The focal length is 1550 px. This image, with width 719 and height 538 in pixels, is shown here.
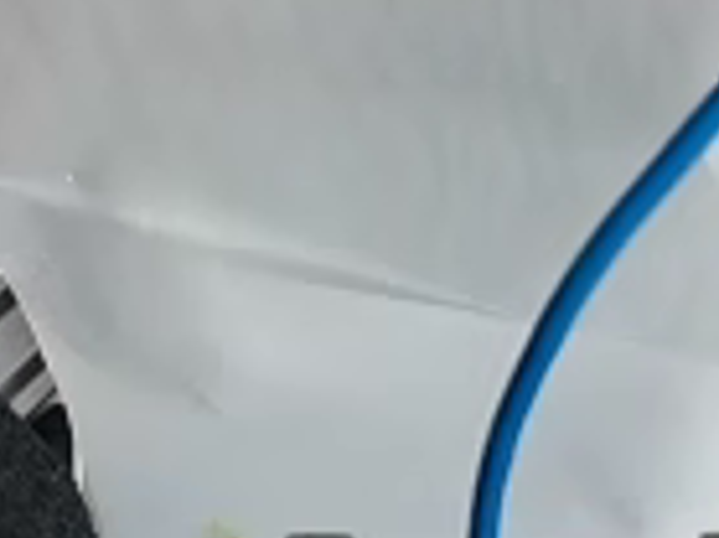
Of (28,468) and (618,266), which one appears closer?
(618,266)

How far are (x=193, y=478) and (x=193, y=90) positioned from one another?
15.7 centimetres

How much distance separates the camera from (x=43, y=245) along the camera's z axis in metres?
0.501

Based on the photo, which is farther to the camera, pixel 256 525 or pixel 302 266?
pixel 256 525

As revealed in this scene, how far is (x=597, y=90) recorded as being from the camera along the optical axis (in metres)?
0.331

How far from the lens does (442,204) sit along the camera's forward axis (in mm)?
381

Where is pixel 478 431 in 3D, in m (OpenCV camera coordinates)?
(0.032, 0.044, 0.422)

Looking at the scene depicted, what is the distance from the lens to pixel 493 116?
1.162 feet

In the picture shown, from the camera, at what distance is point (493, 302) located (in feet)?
1.275

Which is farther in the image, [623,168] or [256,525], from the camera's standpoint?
[256,525]

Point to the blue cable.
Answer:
(612, 240)

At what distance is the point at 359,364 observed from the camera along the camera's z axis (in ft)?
1.430

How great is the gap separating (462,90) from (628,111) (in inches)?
1.68

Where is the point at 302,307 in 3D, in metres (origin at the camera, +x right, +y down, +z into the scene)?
(-0.016, 0.011, 0.438)

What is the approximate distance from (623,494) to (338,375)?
3.60 inches

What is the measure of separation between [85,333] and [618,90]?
0.803 ft

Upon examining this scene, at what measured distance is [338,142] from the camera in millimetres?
392

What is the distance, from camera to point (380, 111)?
1.236 feet
